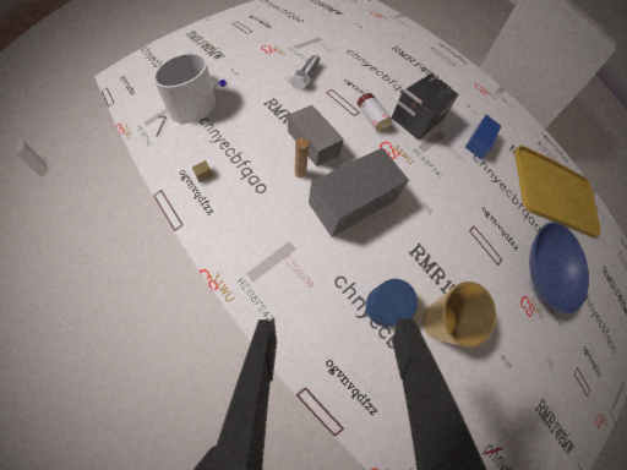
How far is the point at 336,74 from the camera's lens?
1.672 feet

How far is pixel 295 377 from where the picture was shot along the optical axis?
325 mm

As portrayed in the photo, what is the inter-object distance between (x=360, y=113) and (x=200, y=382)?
976mm

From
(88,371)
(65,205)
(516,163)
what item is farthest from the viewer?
(65,205)

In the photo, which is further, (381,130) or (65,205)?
(65,205)

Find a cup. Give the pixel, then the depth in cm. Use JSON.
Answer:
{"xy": [462, 316], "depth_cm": 34.7}

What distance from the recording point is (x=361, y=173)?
36.1 centimetres

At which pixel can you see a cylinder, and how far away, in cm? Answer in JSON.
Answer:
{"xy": [391, 302], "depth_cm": 32.3}

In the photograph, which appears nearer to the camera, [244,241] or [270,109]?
[244,241]

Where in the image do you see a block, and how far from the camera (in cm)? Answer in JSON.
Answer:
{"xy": [355, 191], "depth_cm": 35.1}

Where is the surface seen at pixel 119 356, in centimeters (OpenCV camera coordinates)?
(-74.2, 46.6, 90.6)

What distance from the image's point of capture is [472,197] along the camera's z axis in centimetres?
43.4

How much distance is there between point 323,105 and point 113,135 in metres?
1.352

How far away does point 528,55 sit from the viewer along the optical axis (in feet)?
2.964

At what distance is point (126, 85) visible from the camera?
1.563 feet

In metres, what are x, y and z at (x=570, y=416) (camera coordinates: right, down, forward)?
(0.442, 0.314, 0.308)

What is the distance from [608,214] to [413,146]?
552mm

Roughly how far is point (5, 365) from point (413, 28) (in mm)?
2111

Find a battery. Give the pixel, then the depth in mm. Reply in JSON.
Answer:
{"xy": [374, 111], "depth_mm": 441}

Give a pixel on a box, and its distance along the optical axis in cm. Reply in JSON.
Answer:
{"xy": [424, 105], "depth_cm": 40.6}

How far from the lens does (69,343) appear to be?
0.890 m

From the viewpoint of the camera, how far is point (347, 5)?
0.629m
